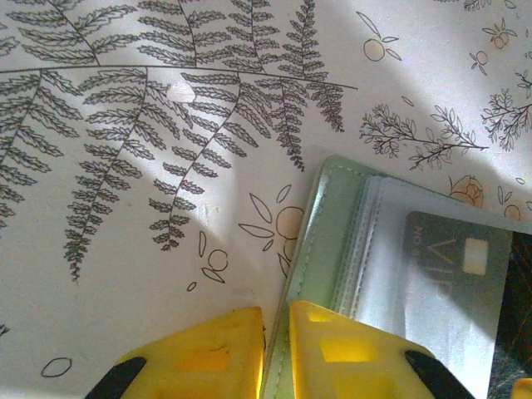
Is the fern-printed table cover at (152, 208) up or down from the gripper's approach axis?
Up
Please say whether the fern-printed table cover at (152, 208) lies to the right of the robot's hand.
No
